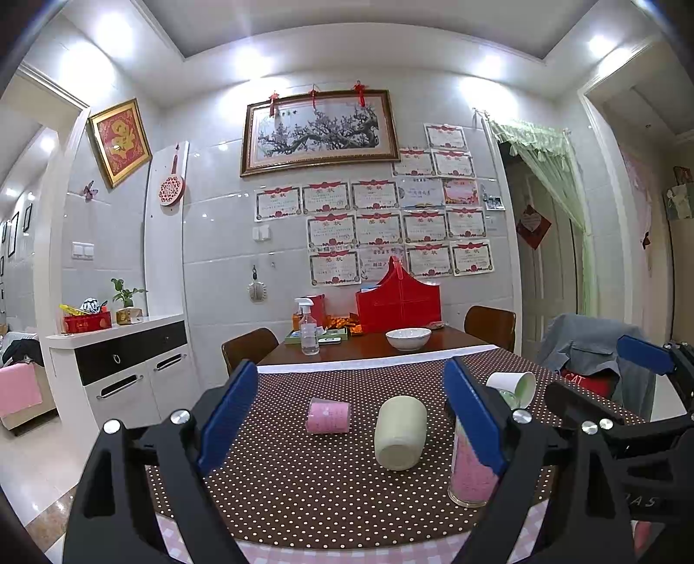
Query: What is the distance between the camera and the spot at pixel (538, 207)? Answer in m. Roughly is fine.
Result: about 1.96 m
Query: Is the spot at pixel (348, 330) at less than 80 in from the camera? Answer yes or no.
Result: yes
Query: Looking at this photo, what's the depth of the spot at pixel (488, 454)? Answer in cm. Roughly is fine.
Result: about 7 cm
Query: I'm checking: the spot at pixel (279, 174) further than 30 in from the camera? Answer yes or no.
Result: yes
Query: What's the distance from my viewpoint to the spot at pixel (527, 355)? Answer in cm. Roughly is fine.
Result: about 226 cm
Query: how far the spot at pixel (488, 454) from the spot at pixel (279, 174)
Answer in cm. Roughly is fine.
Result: about 166 cm
